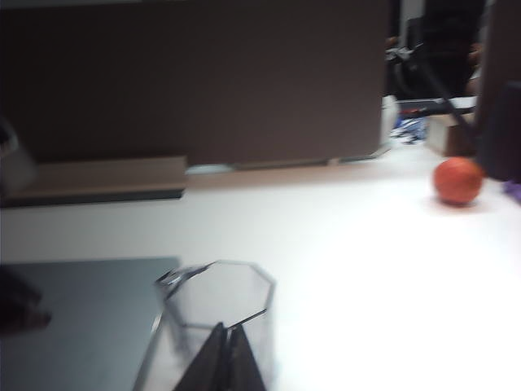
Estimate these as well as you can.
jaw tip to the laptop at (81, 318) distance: 339 millimetres
